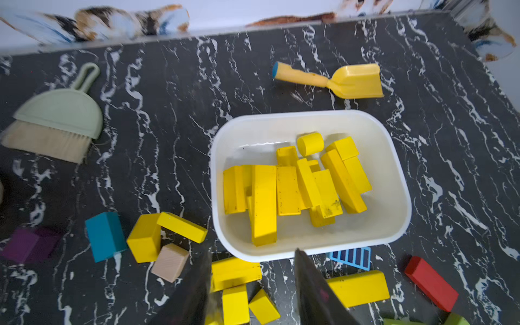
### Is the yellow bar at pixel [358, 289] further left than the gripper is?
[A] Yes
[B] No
B

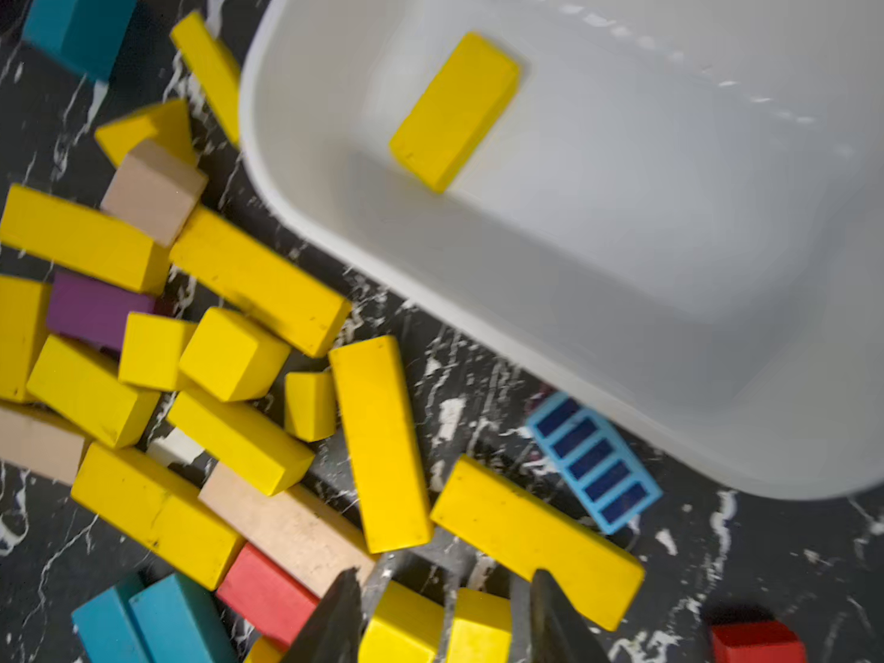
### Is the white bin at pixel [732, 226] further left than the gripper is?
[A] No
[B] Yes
A

